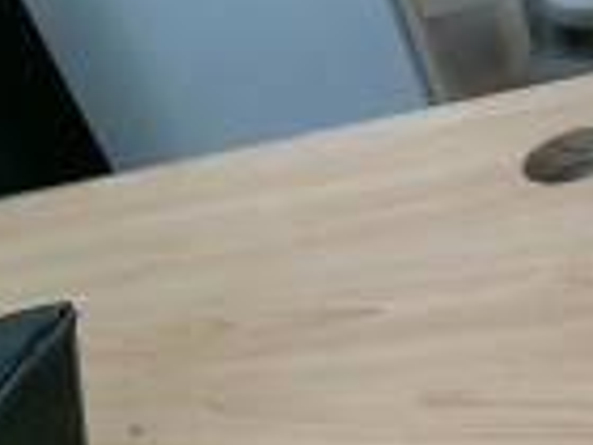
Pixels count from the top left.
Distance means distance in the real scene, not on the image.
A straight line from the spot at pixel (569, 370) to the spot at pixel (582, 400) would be 1.5 cm long.
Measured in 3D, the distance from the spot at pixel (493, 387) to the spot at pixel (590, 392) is 3.3 cm.
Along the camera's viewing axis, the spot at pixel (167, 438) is 34.3 cm out.
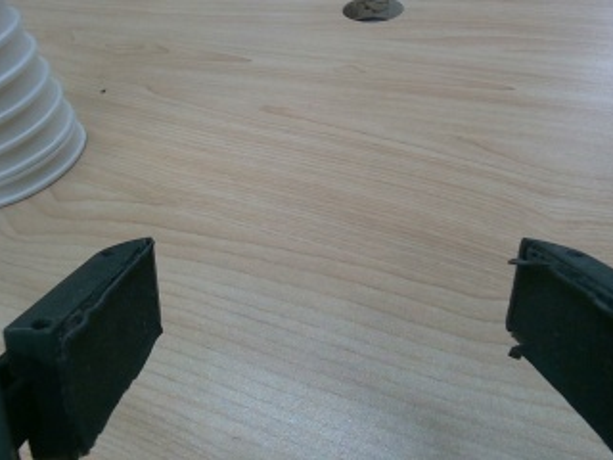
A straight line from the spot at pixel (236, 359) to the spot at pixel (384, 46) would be 24.4 cm long.
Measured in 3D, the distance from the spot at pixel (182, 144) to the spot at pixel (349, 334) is 15.0 cm.
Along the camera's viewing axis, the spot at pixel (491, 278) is 16.9 cm out.
